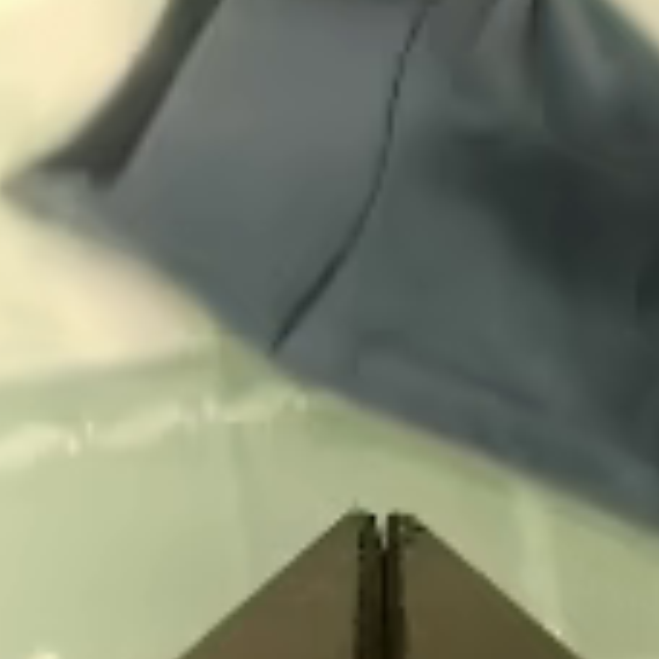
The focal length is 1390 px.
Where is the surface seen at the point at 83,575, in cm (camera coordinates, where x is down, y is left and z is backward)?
(6.6, 6.6, -37.5)

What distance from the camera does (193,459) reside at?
0.39m

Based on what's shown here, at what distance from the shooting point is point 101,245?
38.2 centimetres

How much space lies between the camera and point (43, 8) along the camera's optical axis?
378mm

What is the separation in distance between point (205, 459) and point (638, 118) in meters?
0.19

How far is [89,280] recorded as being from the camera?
0.38 m

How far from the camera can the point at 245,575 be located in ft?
1.30

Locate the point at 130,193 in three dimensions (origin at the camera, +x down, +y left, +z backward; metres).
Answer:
(-0.037, 0.055, -0.386)

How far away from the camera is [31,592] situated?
1.209 ft

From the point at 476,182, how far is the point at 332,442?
96 mm

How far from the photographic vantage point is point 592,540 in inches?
17.88

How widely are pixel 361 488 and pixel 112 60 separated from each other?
0.14 m

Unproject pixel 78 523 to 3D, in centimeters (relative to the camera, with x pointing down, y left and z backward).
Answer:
(5.2, 6.7, -37.5)

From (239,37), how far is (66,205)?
72mm

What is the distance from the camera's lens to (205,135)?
397mm

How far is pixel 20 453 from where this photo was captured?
1.211 feet

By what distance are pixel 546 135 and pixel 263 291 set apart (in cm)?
11.5

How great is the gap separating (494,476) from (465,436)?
17mm
